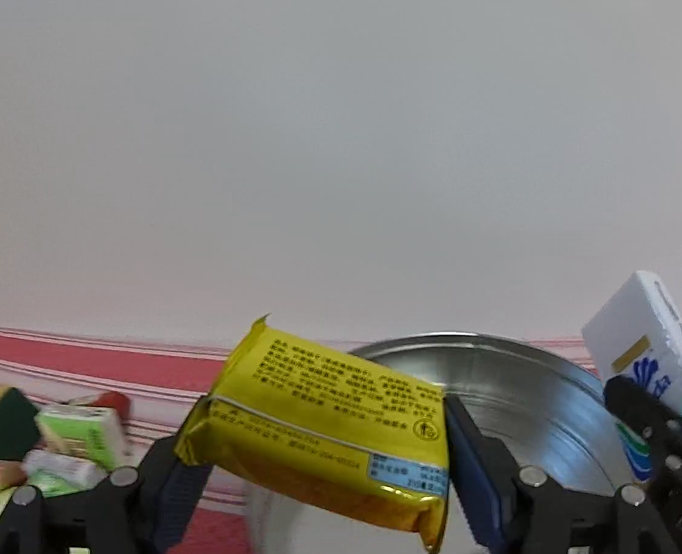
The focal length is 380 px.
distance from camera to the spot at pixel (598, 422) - 229 mm
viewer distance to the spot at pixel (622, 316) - 137 mm
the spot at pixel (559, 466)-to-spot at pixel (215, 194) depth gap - 114 mm
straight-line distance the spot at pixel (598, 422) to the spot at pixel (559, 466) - 47 mm
